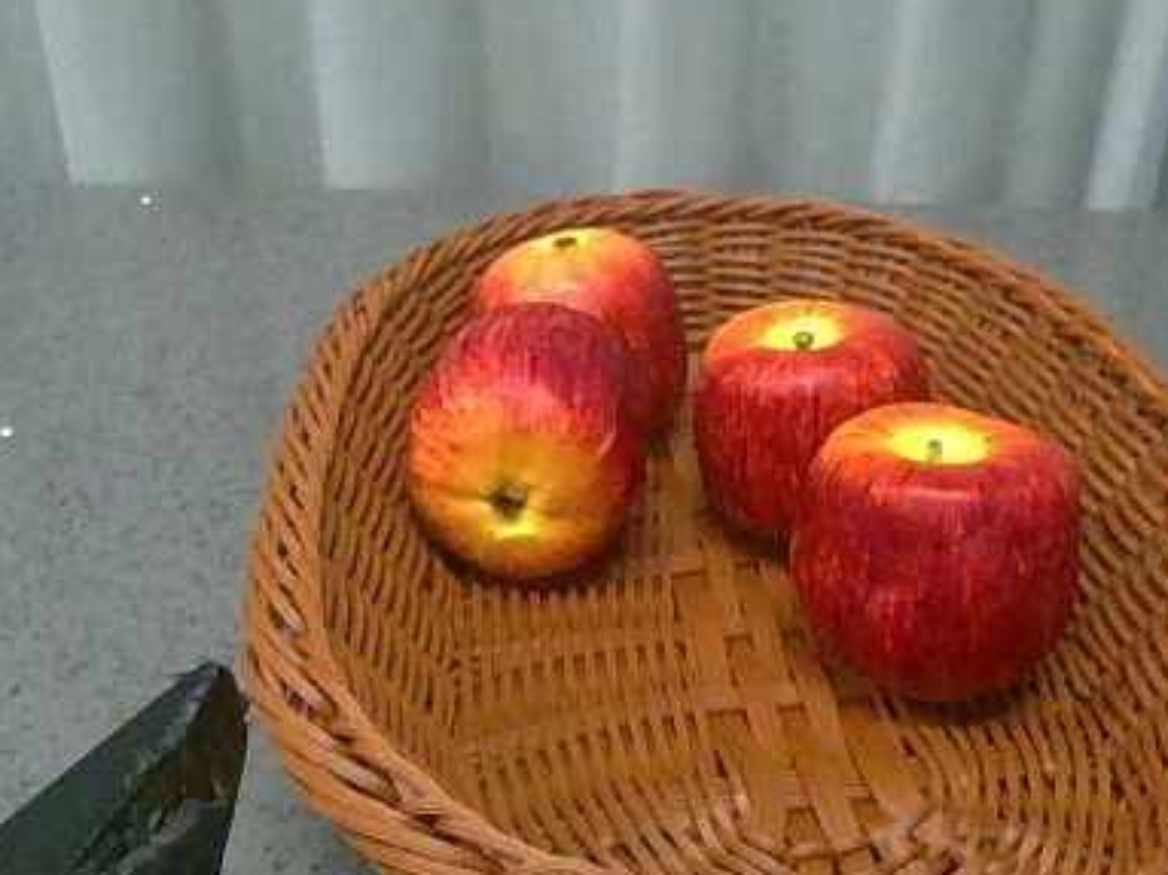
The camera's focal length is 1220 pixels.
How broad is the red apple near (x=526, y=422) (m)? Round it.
Best guess: 0.06 meters.
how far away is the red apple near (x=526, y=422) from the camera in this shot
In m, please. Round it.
Somewhere near 0.31 meters.
